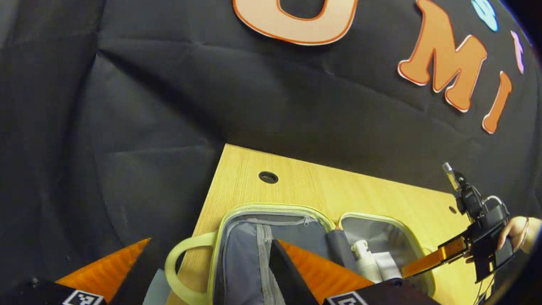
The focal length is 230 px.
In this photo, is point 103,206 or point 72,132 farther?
point 103,206

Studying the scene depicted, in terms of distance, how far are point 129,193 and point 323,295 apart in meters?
0.783

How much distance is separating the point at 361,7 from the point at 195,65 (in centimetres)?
48.8

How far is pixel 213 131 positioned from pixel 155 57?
1.035 feet

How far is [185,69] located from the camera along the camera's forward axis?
53.8 cm

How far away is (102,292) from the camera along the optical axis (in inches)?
2.36

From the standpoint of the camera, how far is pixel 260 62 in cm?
55.4

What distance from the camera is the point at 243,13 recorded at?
1.511 ft

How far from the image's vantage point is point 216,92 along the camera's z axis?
598mm

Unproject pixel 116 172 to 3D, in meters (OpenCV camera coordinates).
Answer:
(-0.500, 0.075, 0.616)

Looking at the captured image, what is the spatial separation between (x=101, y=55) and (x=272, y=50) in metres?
0.473

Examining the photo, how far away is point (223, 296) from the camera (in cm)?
24.3

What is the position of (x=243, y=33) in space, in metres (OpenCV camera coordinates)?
(-0.051, -0.341, 0.501)

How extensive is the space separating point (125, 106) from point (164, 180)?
12.34 inches

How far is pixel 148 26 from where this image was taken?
1.445ft

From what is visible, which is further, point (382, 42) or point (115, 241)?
point (115, 241)

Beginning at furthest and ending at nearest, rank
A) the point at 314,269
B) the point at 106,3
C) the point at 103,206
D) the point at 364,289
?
the point at 103,206
the point at 106,3
the point at 314,269
the point at 364,289

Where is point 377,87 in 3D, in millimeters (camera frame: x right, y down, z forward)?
(315, -203, 580)

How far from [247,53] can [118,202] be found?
0.716 m

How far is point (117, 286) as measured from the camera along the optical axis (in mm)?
69

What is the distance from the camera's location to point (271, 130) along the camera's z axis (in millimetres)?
690

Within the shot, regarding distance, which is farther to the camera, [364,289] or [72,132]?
[72,132]

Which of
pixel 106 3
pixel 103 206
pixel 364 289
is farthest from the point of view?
pixel 103 206
